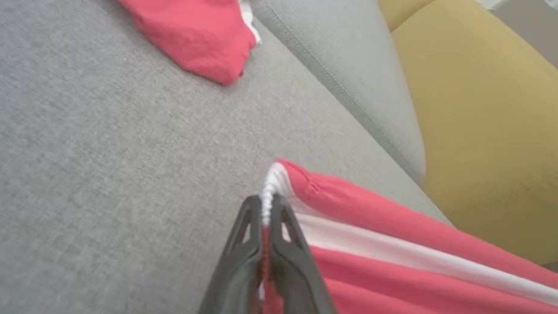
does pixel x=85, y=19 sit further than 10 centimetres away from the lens yes
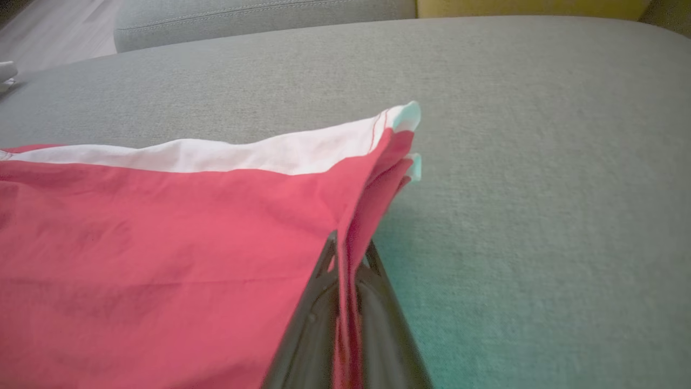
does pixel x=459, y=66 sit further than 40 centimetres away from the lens no
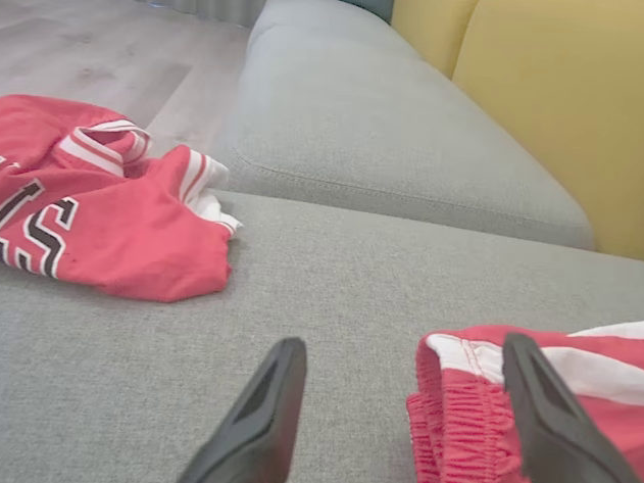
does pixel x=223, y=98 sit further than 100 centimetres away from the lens yes
